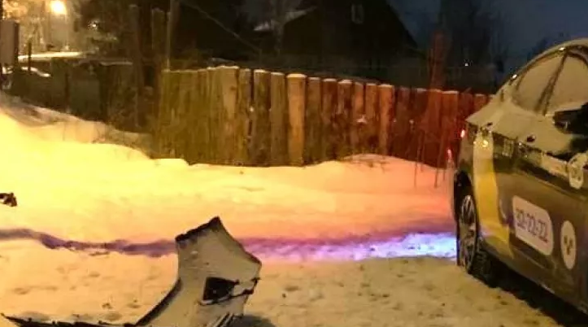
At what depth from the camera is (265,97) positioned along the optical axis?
15.8 metres

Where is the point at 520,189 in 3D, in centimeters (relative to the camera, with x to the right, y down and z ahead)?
(134, 15, 650)

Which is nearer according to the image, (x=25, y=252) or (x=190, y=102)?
(x=25, y=252)

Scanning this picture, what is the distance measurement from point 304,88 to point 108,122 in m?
9.69

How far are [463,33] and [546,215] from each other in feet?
154

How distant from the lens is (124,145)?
19.5 m

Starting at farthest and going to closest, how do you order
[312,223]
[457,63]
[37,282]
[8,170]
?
[457,63] → [8,170] → [312,223] → [37,282]

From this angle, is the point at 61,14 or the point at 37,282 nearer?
the point at 37,282

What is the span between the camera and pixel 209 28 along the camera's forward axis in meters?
43.9

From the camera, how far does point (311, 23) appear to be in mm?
42482

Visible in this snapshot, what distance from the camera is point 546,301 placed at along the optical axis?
6.96 meters

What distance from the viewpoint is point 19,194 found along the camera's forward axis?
1149 centimetres

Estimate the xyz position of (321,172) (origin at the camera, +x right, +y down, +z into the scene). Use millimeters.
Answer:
(327, 110, 13018)

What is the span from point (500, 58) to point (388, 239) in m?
39.7

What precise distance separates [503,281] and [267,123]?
8.64 m

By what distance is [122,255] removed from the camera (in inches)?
338

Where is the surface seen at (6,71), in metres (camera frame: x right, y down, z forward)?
(-7.87, -2.52, 32.67)

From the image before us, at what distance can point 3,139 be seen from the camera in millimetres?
17761

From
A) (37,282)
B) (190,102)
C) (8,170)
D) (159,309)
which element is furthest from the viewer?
(190,102)

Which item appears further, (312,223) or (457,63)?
(457,63)

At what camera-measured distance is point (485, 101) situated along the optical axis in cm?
1224

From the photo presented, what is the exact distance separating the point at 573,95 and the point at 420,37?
42964 millimetres

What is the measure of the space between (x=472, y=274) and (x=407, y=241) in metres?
1.68
